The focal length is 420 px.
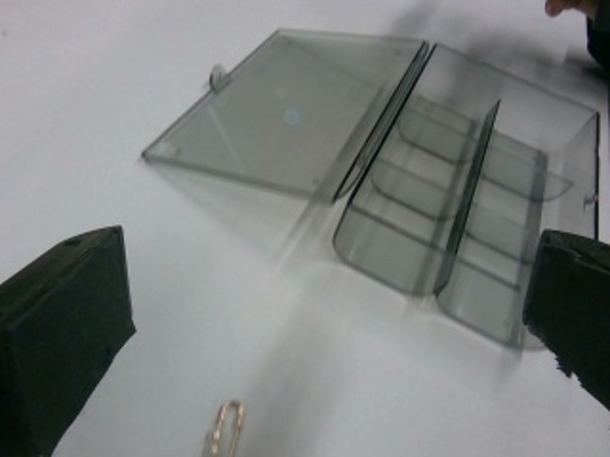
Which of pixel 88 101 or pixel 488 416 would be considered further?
pixel 88 101

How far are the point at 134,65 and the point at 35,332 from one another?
28.6 cm

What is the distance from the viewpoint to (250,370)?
0.19 metres

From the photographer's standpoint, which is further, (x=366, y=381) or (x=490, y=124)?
(x=490, y=124)

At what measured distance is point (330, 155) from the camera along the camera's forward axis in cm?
28.0

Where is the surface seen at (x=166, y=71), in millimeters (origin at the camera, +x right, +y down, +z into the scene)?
(-101, -115, 299)

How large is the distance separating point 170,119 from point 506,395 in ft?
0.83

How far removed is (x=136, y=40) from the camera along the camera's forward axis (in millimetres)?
312

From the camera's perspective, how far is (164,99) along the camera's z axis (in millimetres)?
281

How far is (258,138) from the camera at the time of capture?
0.906 ft

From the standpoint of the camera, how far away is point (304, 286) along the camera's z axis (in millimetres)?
218

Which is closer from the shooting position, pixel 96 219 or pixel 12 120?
pixel 96 219

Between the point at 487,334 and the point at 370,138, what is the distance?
123 millimetres

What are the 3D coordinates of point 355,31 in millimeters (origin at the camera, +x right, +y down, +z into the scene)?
(46, -181, 382)

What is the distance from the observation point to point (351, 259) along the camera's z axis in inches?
9.11

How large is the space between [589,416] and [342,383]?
127mm

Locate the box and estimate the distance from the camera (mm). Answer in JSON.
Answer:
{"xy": [466, 229], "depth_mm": 263}

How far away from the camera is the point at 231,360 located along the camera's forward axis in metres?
0.19

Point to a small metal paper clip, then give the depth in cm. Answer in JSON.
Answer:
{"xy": [227, 431], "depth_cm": 17.3}
